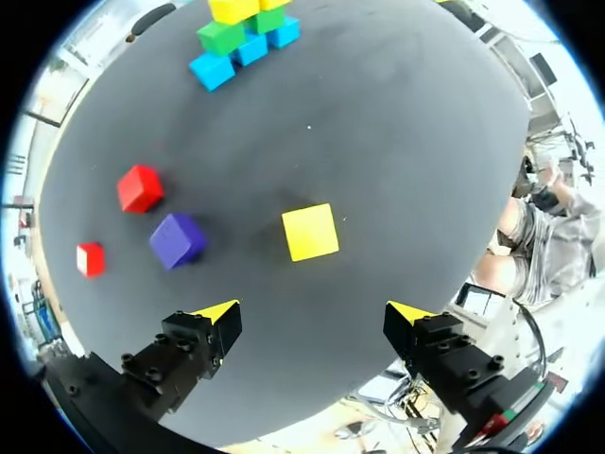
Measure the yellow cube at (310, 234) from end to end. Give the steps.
Actual size ≈ 3.1 cm
Edge pixels: (305, 208), (316, 257)
Size in the image = √((316 − 305)² + (257 − 208)²) = 50 px
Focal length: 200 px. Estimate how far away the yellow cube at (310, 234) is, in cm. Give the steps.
Distance = focal length × actual size / size in the image = 200 × 3.1 / 50 = 12.4 cm
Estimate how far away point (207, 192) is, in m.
0.143
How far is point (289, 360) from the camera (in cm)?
15.1
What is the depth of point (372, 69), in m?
0.153
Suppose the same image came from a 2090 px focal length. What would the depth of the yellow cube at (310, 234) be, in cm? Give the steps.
Distance = focal length × actual size / size in the image = 2090 × 3.1 / 50 = 129.6 cm
